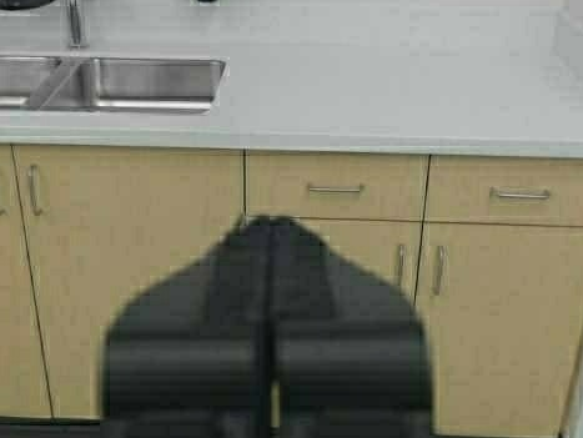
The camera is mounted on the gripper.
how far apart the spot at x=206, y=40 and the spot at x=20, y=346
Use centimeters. 79.6
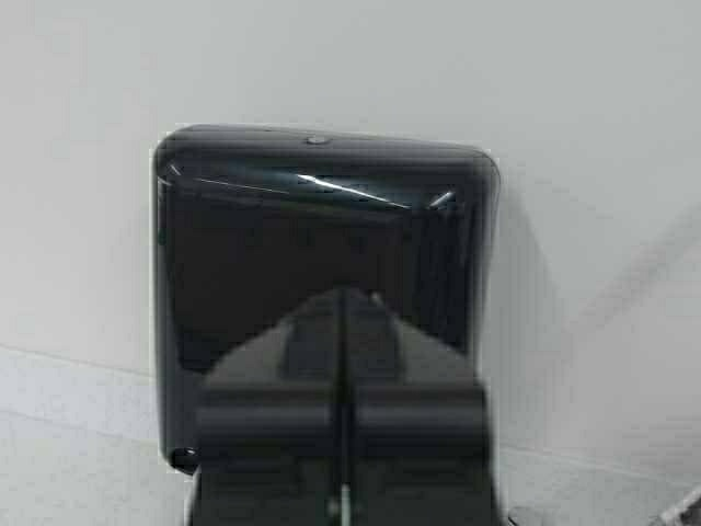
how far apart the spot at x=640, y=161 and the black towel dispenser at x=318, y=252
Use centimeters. 31.3
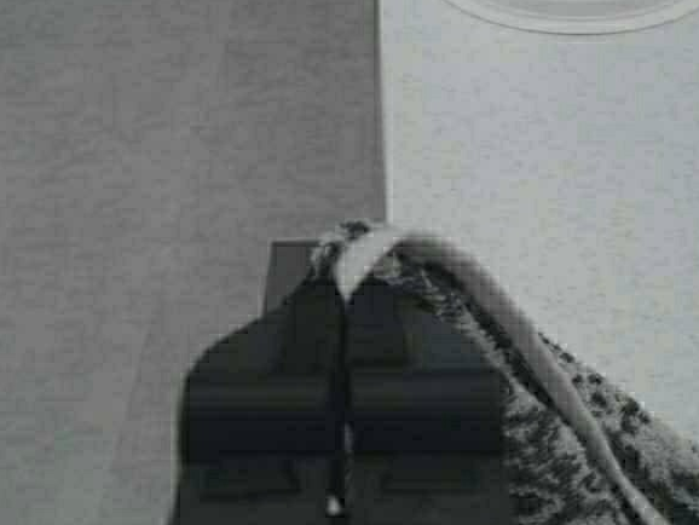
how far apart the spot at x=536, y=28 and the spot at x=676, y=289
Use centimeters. 23.2
